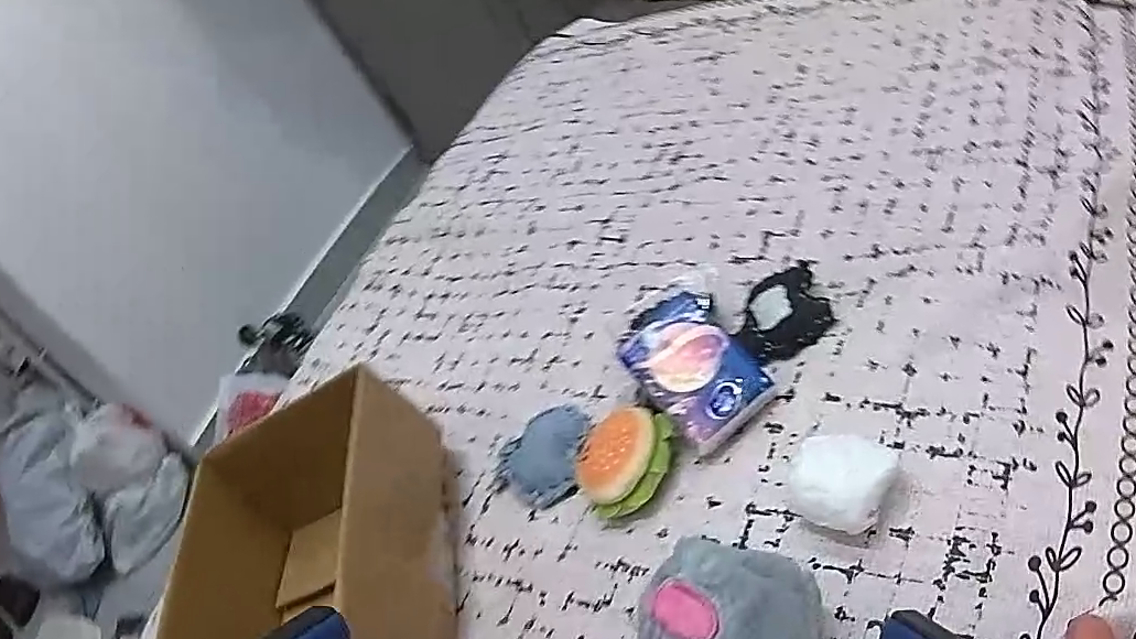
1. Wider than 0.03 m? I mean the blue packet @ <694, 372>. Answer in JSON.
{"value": true}
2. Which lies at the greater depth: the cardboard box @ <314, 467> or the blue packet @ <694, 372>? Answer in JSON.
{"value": "cardboard box"}
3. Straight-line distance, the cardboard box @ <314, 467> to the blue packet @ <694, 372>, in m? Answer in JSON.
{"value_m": 0.267}
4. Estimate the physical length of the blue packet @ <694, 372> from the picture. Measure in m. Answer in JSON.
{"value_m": 0.078}
